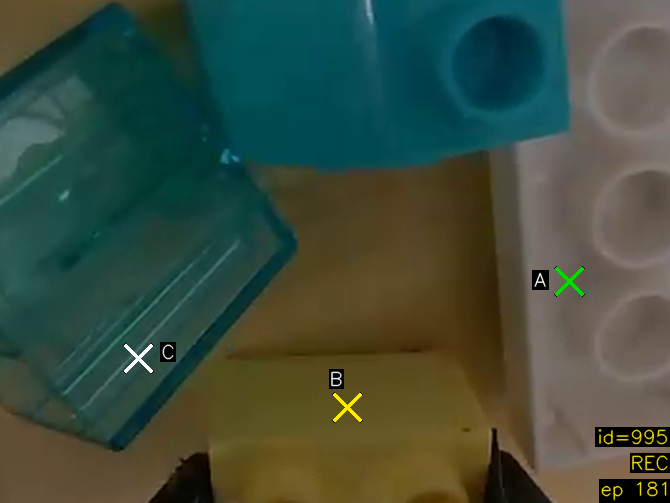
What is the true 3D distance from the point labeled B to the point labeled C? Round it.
3 centimeters
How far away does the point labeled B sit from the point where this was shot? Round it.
9 centimeters
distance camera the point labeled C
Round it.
7 centimeters
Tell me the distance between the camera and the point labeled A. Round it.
9 centimeters
